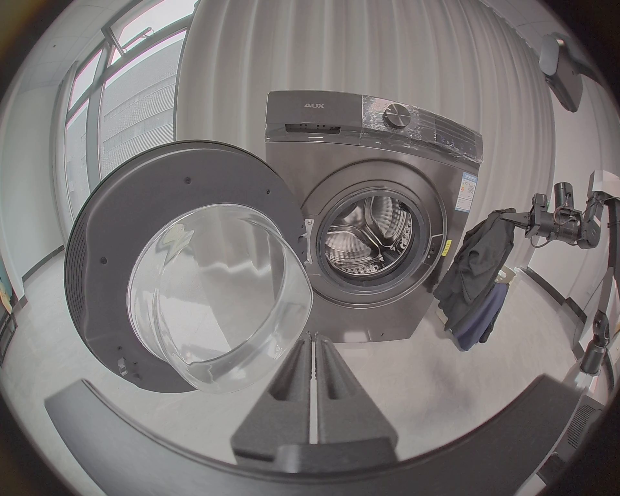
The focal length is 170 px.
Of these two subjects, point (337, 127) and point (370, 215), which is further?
point (370, 215)

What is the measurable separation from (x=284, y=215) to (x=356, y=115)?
0.263m

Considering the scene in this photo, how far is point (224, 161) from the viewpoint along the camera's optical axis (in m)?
0.185

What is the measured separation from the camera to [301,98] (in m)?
0.284

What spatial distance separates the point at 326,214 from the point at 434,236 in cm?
32.2

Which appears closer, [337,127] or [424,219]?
[337,127]

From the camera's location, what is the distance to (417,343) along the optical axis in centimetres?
61.2

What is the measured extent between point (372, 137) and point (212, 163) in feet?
1.048

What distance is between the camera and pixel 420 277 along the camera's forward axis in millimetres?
479

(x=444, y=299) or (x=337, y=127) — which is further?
(x=444, y=299)

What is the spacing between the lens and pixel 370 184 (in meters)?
0.374

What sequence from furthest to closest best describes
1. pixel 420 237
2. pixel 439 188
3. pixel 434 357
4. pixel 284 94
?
pixel 434 357 > pixel 420 237 > pixel 439 188 > pixel 284 94

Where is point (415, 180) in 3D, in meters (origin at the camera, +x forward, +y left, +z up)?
(0.355, -0.259, 0.164)

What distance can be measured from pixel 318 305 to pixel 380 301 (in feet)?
0.696

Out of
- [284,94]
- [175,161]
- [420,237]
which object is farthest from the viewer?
[420,237]

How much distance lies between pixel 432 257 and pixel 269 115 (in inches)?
22.74

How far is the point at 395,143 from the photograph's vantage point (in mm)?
312

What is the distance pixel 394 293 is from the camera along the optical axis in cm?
51.2

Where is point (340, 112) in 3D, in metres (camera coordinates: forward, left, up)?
(0.291, -0.065, 0.283)

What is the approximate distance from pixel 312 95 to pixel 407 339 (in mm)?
938

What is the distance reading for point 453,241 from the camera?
1.353 ft

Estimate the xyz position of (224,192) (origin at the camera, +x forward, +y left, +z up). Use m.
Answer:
(0.202, 0.112, 0.072)

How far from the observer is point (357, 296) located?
0.523m
